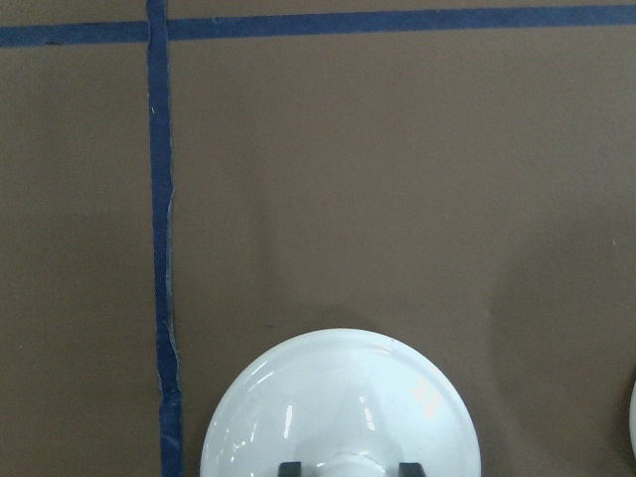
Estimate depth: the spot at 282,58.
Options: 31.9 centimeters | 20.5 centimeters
20.5 centimeters
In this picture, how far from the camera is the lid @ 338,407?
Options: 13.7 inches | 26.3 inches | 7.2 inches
7.2 inches
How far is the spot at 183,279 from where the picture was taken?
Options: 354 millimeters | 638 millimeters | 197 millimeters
197 millimeters
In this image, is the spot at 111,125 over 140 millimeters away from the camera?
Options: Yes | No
Yes
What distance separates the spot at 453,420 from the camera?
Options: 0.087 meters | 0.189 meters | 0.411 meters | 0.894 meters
0.189 meters
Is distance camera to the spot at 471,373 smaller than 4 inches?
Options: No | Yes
No
